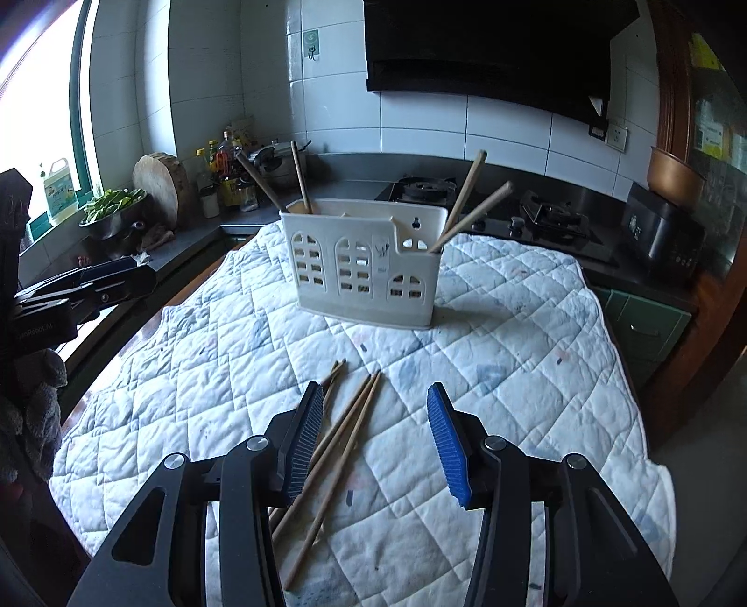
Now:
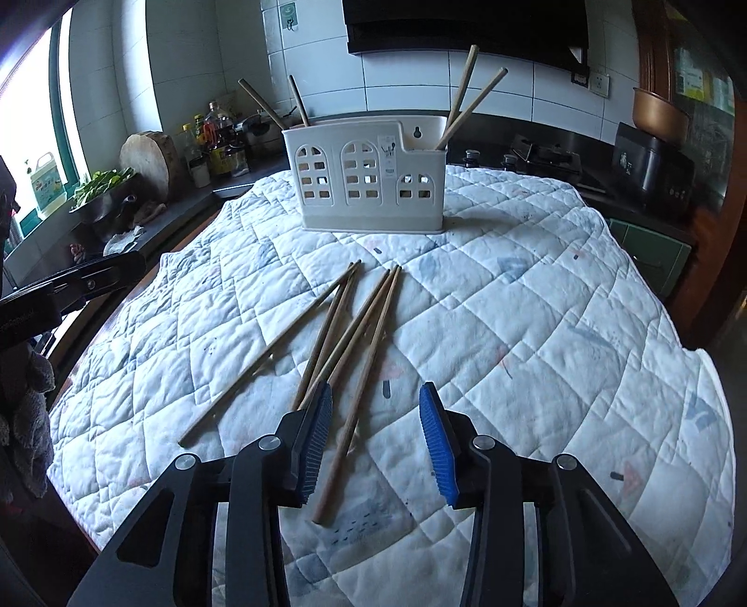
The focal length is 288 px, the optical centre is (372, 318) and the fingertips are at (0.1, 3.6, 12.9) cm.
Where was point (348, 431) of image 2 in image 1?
[315, 527]
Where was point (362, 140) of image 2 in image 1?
[357, 238]
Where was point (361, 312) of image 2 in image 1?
[338, 420]
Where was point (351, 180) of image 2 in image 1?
[344, 273]
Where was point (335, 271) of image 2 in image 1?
[321, 368]
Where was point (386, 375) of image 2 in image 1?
[351, 485]
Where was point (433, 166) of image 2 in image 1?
[425, 268]
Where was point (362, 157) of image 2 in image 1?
[355, 253]
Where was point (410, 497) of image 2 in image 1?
[356, 582]
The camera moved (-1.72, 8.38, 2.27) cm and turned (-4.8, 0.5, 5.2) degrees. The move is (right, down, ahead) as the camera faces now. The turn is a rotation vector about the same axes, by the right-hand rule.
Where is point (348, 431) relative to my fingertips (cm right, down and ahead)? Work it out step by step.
In image 1: (315, 527)
Lens distortion: too large to triangulate
Estimated depth ≈ 16.8 cm
Right of the camera ≈ -1.5 cm
Down from the camera ≈ 7.0 cm
Offset = (right, down, depth) - fingertips = (-1.5, 7.0, 16.8) - (0.1, 3.6, 12.9) = (-1.6, 3.4, 3.9) cm
Is that point where the fingertips would close? no
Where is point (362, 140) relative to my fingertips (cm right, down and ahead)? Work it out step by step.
In image 1: (357, 238)
Lens distortion: too large to triangulate
Estimated depth ≈ 26.9 cm
Right of the camera ≈ -1.0 cm
Down from the camera ≈ -19.2 cm
Offset = (right, down, depth) - fingertips = (-1.0, -19.2, 26.9) - (0.1, 3.6, 12.9) = (-1.1, -22.8, 14.0) cm
Is that point where the fingertips would close? no
